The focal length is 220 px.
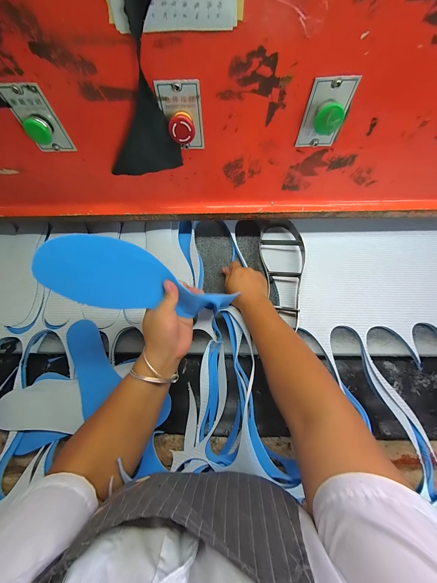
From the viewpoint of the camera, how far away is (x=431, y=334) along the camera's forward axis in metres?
0.447

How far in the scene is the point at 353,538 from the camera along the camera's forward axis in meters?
0.160

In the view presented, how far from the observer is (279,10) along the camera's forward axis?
0.768ft

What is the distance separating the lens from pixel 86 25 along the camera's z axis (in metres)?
0.241

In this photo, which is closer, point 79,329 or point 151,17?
point 151,17

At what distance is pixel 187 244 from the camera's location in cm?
50.9

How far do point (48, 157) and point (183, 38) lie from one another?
11.66 inches

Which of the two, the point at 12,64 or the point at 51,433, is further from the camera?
the point at 51,433

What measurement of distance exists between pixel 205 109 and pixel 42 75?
0.683 feet

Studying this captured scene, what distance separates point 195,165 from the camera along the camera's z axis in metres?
0.399

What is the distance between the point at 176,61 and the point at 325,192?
13.18 inches

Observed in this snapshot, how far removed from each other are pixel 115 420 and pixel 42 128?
425mm

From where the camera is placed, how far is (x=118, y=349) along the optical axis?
450mm

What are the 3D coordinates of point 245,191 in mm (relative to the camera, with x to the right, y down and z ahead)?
(55, -205, 450)

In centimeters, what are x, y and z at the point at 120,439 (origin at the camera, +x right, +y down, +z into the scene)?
(-12.7, 19.2, 28.4)

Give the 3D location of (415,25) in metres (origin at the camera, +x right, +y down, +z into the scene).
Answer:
(0.219, -0.297, 0.245)

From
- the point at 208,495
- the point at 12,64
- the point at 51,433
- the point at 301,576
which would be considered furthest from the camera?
the point at 51,433

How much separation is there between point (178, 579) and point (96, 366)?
35.9 centimetres

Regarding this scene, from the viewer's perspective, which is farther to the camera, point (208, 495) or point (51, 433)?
point (51, 433)

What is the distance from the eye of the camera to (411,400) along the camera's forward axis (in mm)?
428

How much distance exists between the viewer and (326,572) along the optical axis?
152mm

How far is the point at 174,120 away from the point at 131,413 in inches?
16.12

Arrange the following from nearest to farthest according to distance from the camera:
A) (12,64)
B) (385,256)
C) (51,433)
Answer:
(12,64) → (51,433) → (385,256)
